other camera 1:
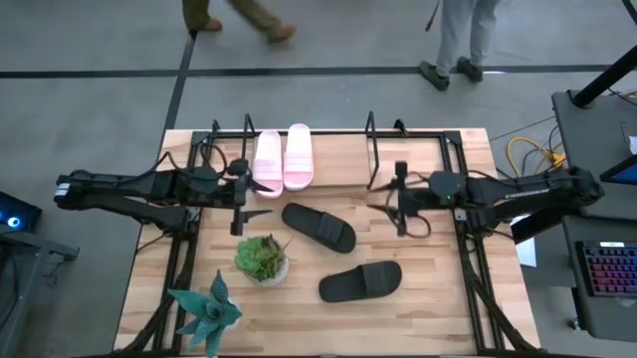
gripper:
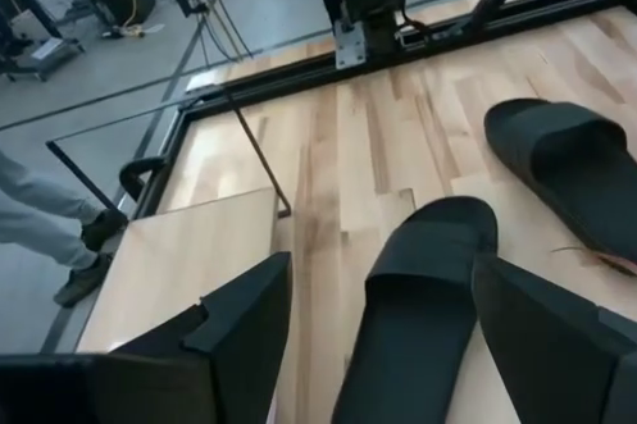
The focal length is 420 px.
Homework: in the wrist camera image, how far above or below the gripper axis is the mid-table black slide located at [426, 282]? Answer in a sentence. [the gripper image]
Offset is 12.8 cm down.
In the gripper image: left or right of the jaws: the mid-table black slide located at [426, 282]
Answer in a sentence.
The answer is right.
